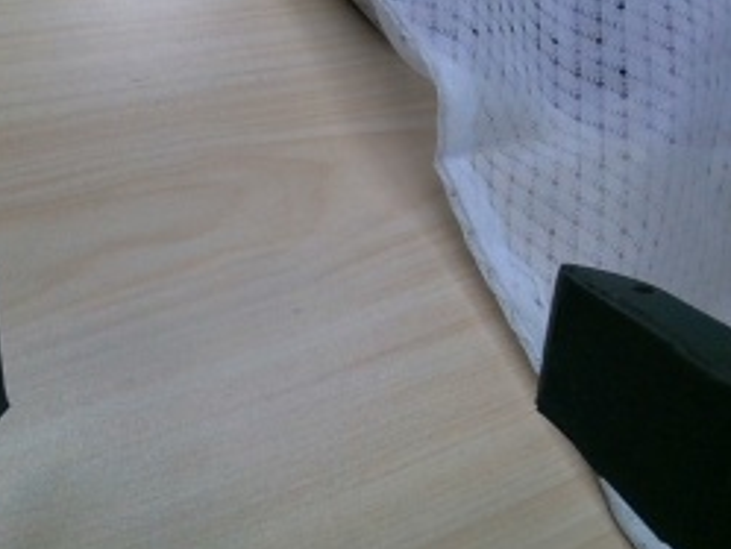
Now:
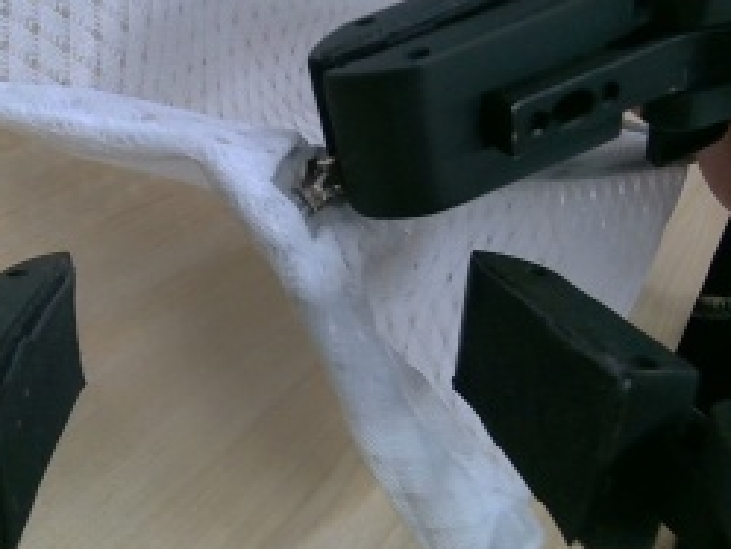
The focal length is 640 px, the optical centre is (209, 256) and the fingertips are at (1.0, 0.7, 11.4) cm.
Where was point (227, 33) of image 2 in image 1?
[724, 217]
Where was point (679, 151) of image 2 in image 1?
out of view
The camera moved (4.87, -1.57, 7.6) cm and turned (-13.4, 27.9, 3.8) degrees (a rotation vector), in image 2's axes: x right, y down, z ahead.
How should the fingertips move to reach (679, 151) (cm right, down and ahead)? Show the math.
In image 1: out of view, so can't triangulate
Depth ≈ 11.9 cm
Right of the camera ≈ 8.9 cm
Down from the camera ≈ -2.0 cm
From the fingertips = (right, down, depth) - fingertips = (8.9, -2.0, 11.9) - (1.0, 0.7, 11.4) = (7.9, -2.7, 0.5) cm
Would the fingertips close on that exact spot? no
